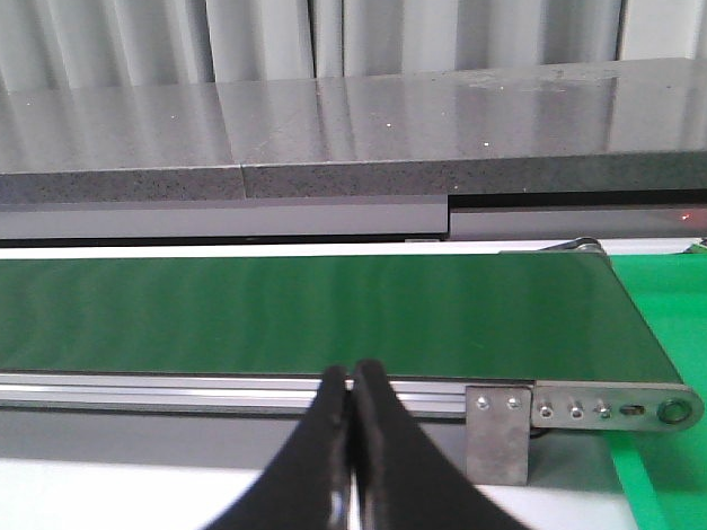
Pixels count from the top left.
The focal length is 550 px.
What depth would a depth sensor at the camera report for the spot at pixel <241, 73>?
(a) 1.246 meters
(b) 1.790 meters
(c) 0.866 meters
(a)
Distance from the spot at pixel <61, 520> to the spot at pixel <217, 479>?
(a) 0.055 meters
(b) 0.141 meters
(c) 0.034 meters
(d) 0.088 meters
(d)
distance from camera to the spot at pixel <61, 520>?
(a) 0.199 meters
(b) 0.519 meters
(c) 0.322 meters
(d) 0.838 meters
(c)
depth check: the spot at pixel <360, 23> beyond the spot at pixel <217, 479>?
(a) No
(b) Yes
(b)
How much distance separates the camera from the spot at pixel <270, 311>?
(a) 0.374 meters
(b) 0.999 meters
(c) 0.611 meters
(a)
